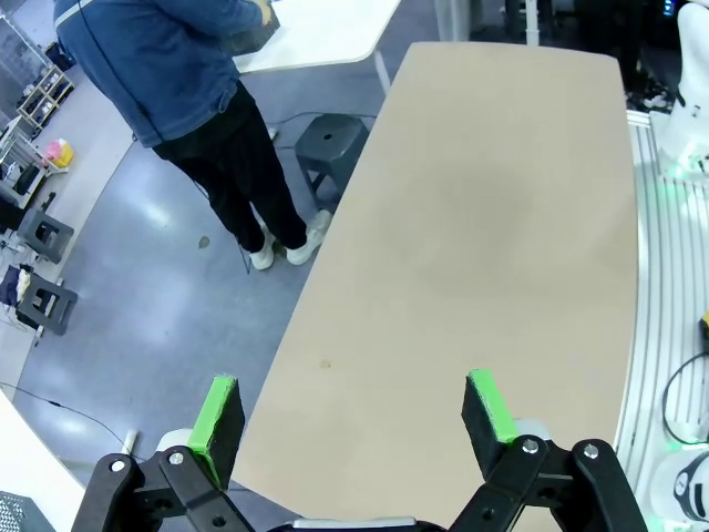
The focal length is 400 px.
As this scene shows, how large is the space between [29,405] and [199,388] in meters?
1.756

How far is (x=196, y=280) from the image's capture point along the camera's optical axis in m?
2.094

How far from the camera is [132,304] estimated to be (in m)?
2.187

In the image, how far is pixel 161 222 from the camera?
95.89 inches

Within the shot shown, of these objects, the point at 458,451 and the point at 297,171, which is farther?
the point at 297,171

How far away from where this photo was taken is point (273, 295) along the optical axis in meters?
1.891

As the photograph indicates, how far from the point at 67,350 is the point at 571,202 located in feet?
9.592

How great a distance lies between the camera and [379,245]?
0.763m

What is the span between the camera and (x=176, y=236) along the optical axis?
2.310 meters

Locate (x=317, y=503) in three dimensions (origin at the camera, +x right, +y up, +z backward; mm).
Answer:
(-58, -373, -578)

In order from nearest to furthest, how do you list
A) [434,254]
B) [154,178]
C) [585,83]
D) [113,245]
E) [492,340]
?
[492,340] → [434,254] → [585,83] → [113,245] → [154,178]

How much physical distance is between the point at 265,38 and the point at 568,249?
131.0cm

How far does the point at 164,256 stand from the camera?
226.9 centimetres

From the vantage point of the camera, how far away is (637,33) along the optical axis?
4.404 ft

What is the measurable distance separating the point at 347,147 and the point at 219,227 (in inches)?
39.57

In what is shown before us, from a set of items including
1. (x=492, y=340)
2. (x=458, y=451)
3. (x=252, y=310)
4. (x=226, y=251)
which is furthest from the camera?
(x=226, y=251)

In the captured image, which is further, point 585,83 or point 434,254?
point 585,83

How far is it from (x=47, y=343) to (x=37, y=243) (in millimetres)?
781

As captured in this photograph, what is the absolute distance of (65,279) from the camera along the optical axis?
2.581 metres

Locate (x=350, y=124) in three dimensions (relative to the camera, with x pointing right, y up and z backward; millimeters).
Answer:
(-11, 633, -1637)

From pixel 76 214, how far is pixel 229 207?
2.307 meters

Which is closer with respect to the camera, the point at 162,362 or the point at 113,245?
the point at 162,362

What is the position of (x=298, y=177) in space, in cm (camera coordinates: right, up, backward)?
(-30.6, 53.4, -219.8)
